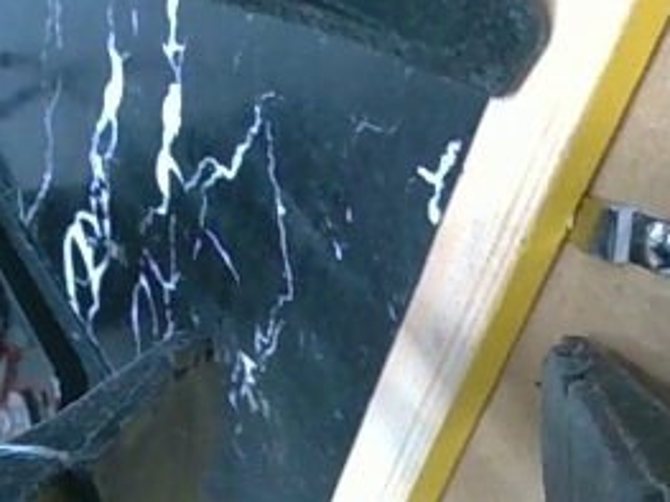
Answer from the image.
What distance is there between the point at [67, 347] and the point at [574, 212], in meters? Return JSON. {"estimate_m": 0.247}
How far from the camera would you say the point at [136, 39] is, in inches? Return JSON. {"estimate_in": 11.0}
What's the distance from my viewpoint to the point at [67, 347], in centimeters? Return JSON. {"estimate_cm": 36.0}
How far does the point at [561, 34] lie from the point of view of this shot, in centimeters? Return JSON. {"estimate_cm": 13.3}
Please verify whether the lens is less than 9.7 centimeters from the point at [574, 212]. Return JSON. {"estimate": false}
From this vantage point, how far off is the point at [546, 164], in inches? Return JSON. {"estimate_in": 5.5}
